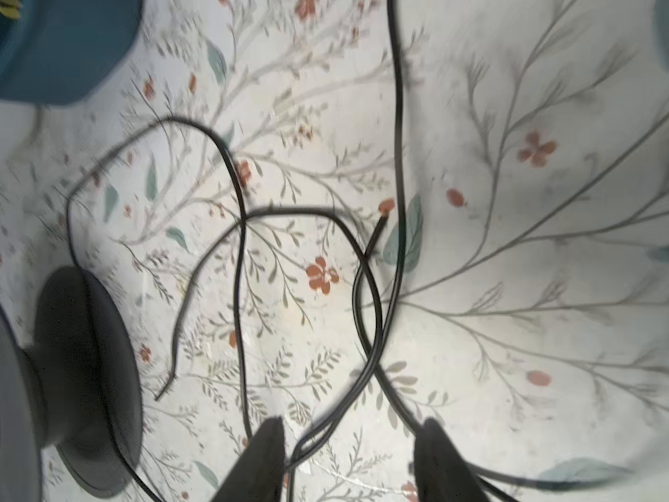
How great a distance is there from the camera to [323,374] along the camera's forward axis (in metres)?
0.191

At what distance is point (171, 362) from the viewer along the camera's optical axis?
0.265 metres

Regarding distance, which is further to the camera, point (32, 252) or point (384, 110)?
point (32, 252)

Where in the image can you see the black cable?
[397,90]

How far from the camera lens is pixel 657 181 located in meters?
0.108

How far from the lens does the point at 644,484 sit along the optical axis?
0.119 m

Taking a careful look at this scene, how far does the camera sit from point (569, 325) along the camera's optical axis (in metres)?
0.126

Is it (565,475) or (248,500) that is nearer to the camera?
(248,500)

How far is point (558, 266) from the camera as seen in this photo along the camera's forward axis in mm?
126

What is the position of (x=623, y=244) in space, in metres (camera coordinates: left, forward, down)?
(-0.096, 0.114, -0.002)

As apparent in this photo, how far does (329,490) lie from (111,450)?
22.9 centimetres

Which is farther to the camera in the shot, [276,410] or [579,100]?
[276,410]

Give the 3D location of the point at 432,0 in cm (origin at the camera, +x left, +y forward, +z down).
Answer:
(-4.0, 14.0, -9.6)

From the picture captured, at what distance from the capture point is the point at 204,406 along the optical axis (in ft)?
0.818

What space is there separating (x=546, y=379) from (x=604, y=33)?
4.51 inches

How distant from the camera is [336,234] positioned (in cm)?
17.7

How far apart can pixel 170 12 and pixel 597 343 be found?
0.285 metres

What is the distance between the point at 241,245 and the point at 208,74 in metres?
0.100
